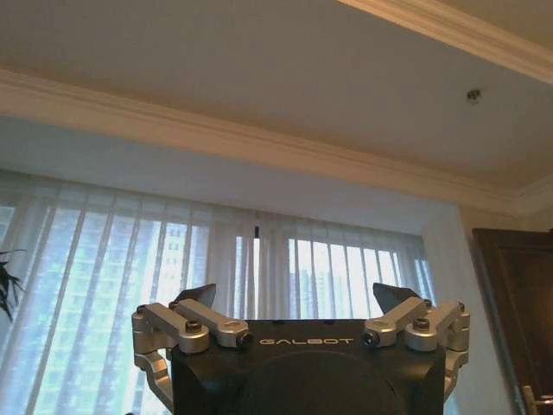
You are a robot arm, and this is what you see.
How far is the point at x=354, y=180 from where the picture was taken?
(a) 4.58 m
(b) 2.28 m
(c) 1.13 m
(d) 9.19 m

(b)

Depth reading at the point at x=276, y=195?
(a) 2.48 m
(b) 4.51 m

(a)

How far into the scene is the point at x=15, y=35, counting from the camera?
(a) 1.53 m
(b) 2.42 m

(a)

